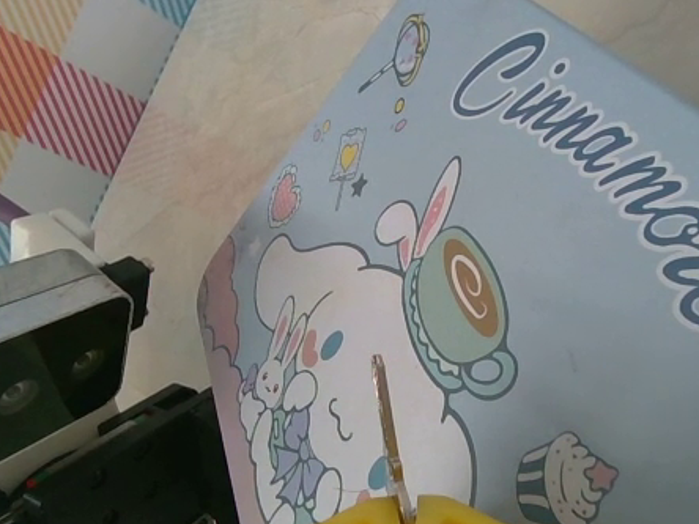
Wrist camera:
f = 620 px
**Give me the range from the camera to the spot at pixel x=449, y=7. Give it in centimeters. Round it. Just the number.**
15

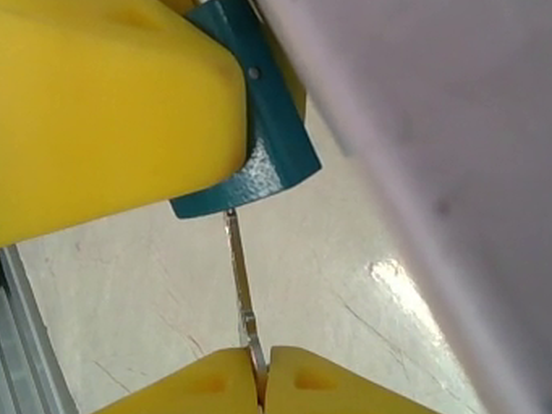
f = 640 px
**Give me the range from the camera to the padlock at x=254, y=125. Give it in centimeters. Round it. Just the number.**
7

